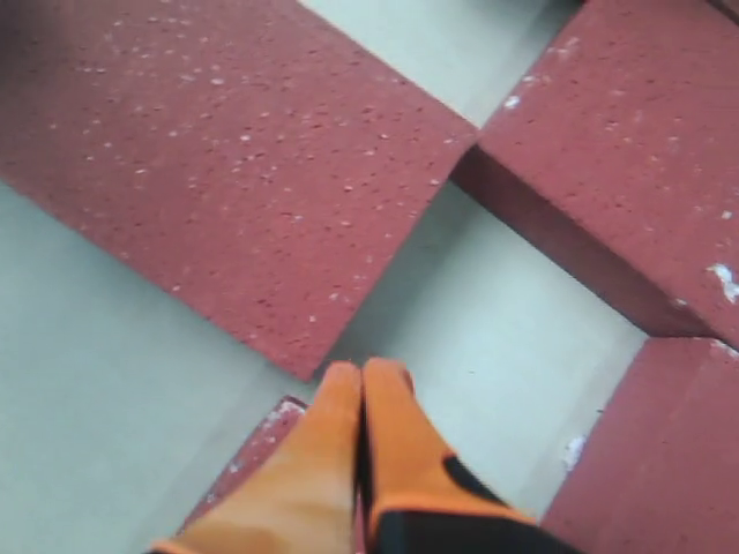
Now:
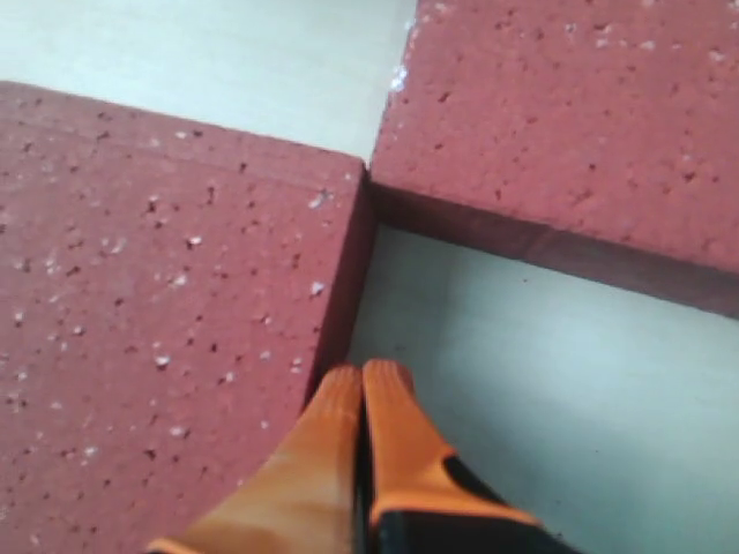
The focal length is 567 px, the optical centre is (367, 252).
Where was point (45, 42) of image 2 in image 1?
out of view
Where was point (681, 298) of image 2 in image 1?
[584, 277]
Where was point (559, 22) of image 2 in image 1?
[593, 111]
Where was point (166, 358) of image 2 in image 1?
[349, 184]
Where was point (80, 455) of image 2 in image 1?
[289, 212]
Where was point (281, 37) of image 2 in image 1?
[430, 42]
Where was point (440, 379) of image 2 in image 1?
[445, 271]
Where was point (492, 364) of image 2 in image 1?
[475, 274]
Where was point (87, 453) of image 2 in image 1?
[293, 213]
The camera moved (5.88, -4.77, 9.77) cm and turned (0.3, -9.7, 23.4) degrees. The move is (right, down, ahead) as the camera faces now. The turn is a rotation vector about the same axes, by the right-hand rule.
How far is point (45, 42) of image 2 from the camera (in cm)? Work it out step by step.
In image 1: out of view, so can't triangulate
Depth by eye ≈ 17.9 cm
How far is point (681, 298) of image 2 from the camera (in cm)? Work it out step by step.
In image 1: (584, 277)
Lens distortion: small
Corrected for the turn = (584, 277) rotated by (-0.3, 9.7, -23.4) degrees = (692, 166)
Parallax in y = 166 - 298 = -132 px
Pixels from centre = 166 - 252 = -86 px
Depth = (focal length * move down - pixels from centre * move ahead) / parallax = (567 * (-4.77) - (-86) * 9.77) / (-132) = (-2704.59 - (-840.22)) / (-132) = -1864.37 / (-132) = 14.1 cm
